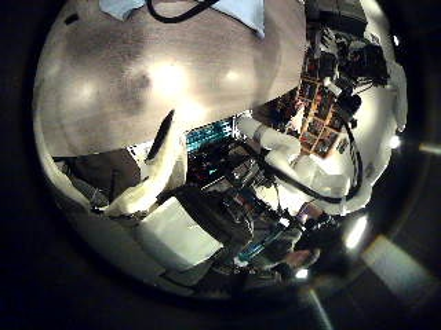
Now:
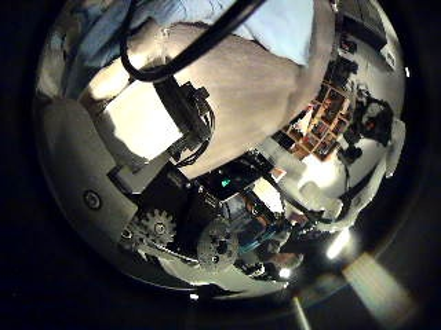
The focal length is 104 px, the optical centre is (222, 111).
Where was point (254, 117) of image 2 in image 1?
[217, 71]
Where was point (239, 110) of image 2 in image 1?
[198, 58]
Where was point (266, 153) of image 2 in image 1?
[248, 131]
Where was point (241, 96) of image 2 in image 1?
[198, 47]
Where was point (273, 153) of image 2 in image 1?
[255, 130]
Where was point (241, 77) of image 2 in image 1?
[196, 32]
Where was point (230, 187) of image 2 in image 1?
[216, 173]
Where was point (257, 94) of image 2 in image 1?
[213, 48]
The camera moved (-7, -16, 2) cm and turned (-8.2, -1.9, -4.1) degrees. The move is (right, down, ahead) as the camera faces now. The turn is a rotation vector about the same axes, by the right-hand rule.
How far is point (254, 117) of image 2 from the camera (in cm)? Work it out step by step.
Same point in image 1: (217, 71)
Lens distortion: small
Without the rotation = (217, 71) rotated by (8.2, 1.9, 4.1) degrees = (224, 53)
Disparity in y = 53 - 117 = -64 px
Pixels from centre = 53 - 111 = -58 px
Depth = (focal length * move down - pixels from centre * move ahead) / disparity = (104 * (-16) - (-58) * 2) / (-64) = (-1664 - (-116)) / (-64) = -1548 / (-64) = 24.2 cm
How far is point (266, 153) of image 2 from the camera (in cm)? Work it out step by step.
Same point in image 1: (248, 131)
Lens distortion: too large to triangulate
Depth: about 45.0 cm
